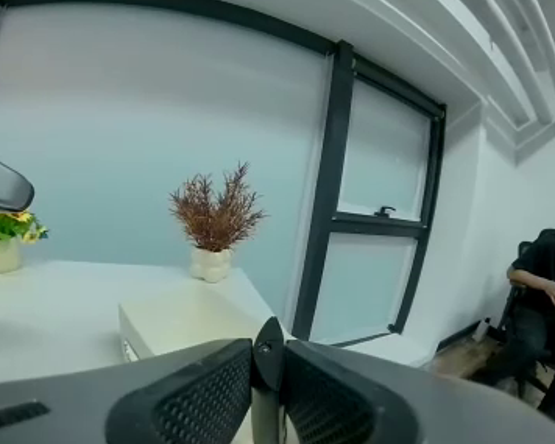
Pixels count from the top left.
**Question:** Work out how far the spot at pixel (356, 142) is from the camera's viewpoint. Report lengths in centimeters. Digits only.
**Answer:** 119.9

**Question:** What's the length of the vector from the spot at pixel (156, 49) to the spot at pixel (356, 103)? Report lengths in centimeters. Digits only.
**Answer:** 98.9

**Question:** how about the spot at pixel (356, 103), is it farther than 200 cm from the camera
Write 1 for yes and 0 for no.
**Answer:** 0

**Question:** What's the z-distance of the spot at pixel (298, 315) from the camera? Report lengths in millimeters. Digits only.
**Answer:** 1160

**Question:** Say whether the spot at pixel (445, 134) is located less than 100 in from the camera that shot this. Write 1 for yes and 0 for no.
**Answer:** 1

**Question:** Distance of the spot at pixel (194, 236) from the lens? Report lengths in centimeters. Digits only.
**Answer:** 54.4

